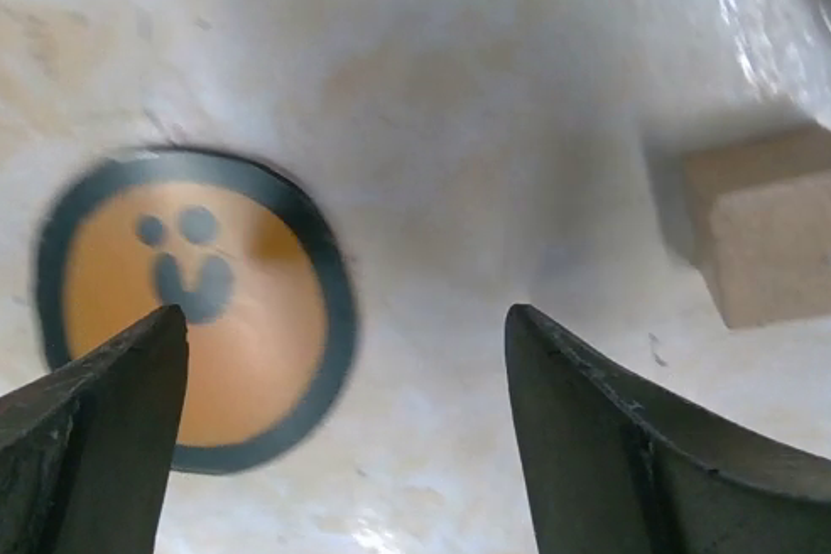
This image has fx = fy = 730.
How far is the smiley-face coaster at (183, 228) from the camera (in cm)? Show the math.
Physical size ≈ 8.1 cm
Edges: (69, 189), (330, 404)
Apparent size = √((330 - 69)² + (404 - 189)²) = 338 px
Distance = focal length × physical size / apparent size = 730 × 8.1 / 338 = 17.5 cm
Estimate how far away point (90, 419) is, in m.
0.092
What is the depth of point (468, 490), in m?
0.177
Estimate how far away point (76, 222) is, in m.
0.175
